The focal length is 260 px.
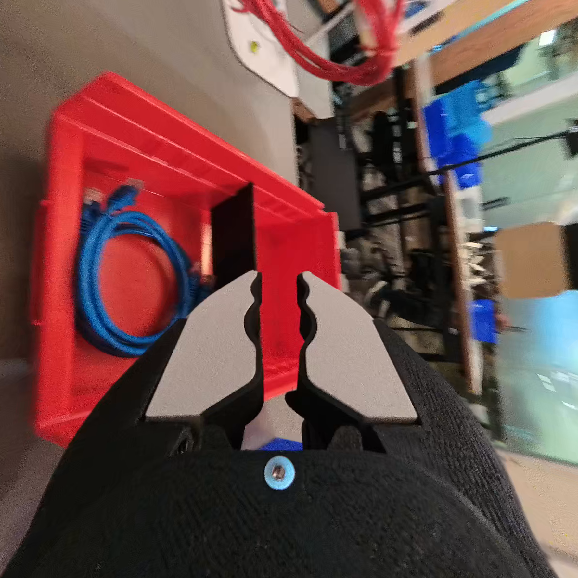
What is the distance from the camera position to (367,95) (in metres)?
2.551

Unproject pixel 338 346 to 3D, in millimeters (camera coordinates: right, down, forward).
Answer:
(16, 18, 84)

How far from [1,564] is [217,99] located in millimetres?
479

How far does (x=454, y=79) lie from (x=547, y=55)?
168.9 centimetres

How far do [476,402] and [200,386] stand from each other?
14.806 feet

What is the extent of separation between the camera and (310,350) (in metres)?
0.082

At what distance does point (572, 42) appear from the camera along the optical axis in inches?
117.92

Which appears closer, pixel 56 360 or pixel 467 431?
pixel 467 431

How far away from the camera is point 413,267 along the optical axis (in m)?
1.788

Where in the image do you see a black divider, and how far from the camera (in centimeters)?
(235, 232), 28.0 centimeters

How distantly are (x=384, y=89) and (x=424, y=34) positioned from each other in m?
2.668

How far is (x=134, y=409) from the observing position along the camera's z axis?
0.209ft

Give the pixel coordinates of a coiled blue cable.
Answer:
(122, 279)

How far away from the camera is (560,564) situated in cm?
274.4

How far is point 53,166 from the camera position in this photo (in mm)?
165

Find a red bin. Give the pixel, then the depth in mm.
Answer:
(293, 249), 395 mm

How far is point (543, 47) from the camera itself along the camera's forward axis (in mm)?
3108

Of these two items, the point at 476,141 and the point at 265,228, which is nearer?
the point at 265,228

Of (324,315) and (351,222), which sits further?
(351,222)

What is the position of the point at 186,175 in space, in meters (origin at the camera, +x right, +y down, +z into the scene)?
(-0.097, -0.106, 0.243)
